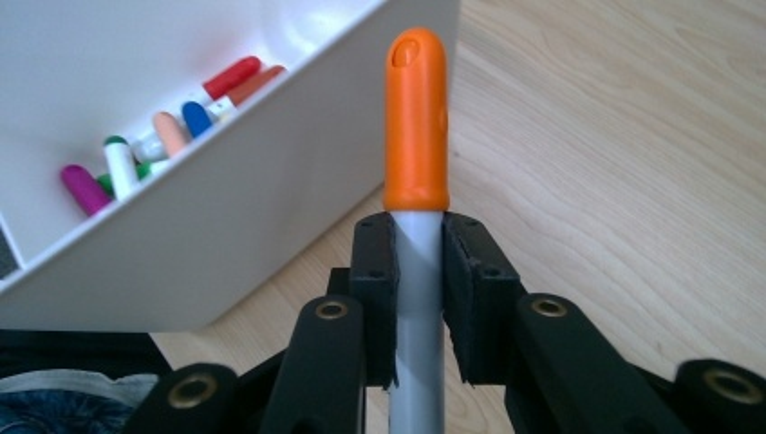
the orange-capped marker at (416,127) how wide
In mm, please. No need to be exact.

15

How long is the orange-capped marker at (416,127), measured along its longest visible side? In mm, please. No need to be exact.

43

